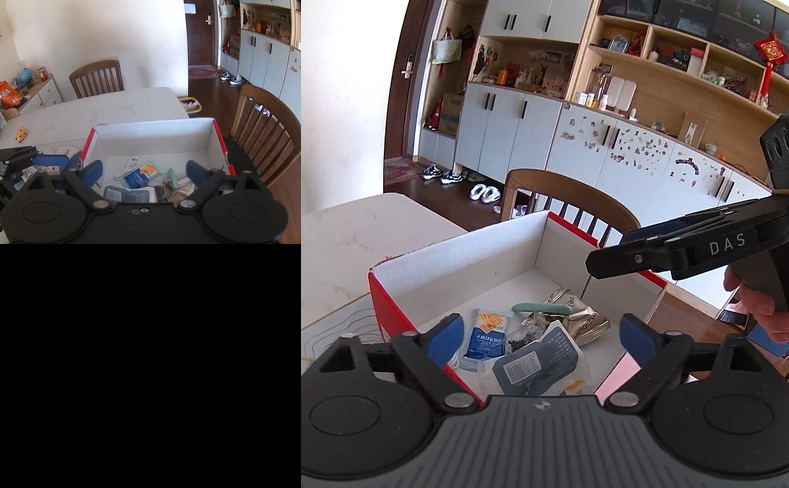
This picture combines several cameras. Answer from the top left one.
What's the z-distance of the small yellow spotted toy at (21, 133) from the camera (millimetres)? 473 mm or so.
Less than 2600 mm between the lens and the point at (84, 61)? yes
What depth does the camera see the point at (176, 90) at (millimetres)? About 1419 mm.
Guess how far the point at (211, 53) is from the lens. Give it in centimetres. Approximately 271.6 cm.
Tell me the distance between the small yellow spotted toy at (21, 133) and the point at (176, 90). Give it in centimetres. I get 132.1 cm.
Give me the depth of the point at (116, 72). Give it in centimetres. It's about 117.3 cm away.
